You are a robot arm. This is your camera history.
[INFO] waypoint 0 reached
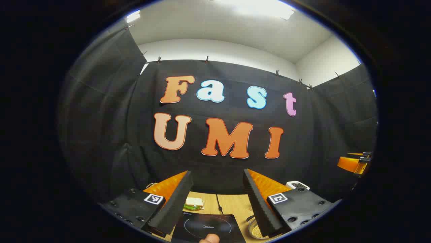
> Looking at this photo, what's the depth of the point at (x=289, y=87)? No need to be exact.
88cm
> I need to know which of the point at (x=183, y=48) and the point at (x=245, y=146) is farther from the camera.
the point at (x=183, y=48)
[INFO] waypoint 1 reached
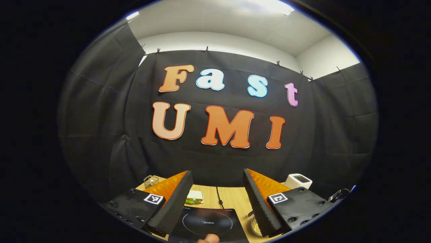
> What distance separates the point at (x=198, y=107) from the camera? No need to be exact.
73cm
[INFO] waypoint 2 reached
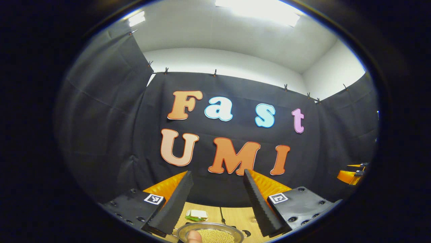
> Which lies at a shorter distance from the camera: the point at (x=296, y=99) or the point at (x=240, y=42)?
the point at (x=296, y=99)
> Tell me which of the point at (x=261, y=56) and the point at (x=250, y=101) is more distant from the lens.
the point at (x=261, y=56)
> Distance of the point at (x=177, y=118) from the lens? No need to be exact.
80cm
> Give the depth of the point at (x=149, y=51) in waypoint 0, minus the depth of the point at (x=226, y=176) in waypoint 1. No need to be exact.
87cm
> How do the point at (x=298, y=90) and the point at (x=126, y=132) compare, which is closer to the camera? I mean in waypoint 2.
the point at (x=126, y=132)
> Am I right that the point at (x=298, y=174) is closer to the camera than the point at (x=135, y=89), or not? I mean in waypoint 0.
yes
